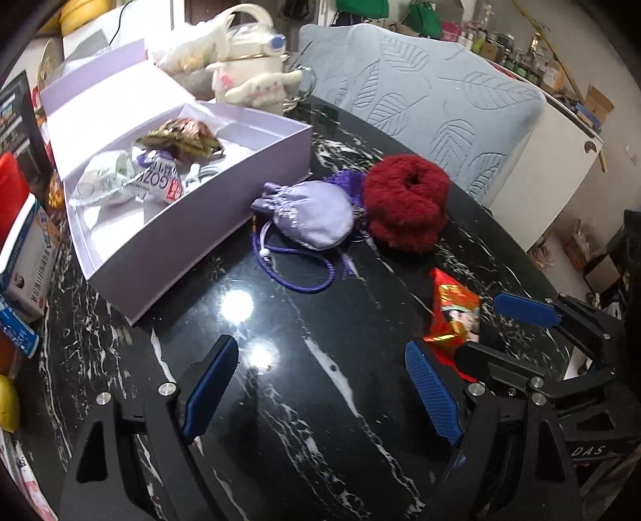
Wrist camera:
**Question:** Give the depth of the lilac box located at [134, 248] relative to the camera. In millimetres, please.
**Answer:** 119

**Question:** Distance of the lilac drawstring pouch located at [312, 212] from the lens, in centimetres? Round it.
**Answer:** 17

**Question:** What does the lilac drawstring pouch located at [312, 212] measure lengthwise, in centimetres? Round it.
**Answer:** 7

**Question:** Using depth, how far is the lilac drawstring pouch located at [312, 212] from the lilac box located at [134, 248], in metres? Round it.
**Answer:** 0.12

